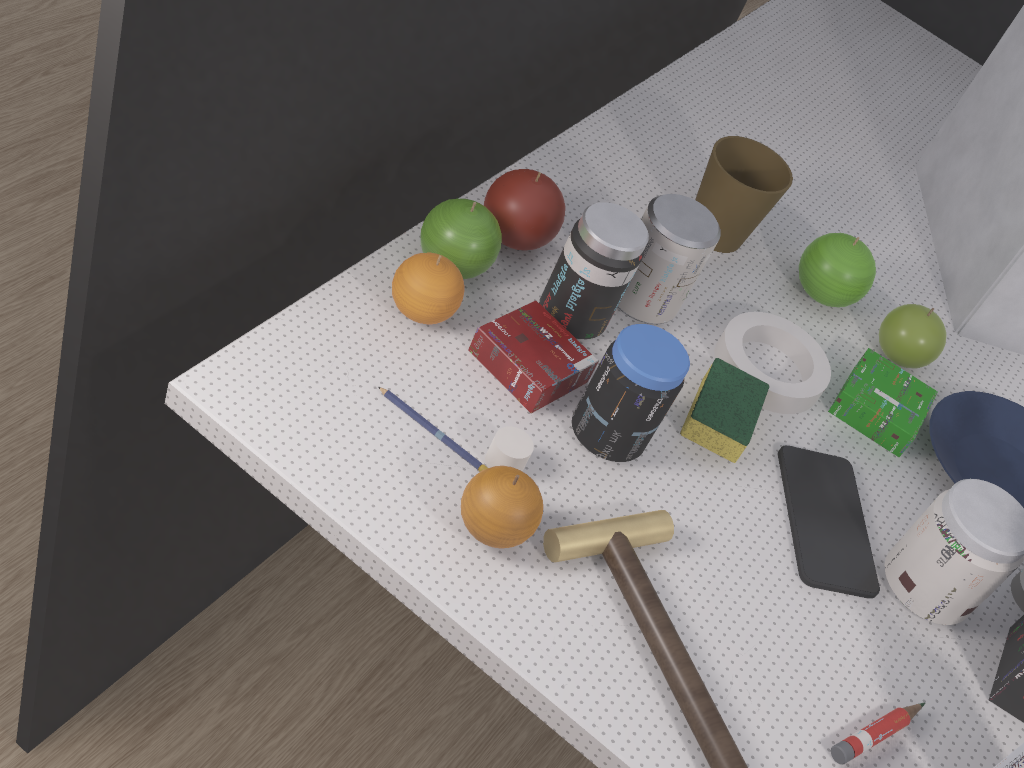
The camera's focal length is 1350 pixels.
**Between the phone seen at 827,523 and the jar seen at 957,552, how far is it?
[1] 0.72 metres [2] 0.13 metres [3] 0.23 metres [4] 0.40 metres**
2

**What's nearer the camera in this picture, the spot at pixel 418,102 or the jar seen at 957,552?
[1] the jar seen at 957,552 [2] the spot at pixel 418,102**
1

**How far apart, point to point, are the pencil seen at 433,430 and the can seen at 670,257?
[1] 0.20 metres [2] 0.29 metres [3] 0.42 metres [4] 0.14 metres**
2

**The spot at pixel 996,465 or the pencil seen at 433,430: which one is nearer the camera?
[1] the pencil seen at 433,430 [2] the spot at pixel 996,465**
1

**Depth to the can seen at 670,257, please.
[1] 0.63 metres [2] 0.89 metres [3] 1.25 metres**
3

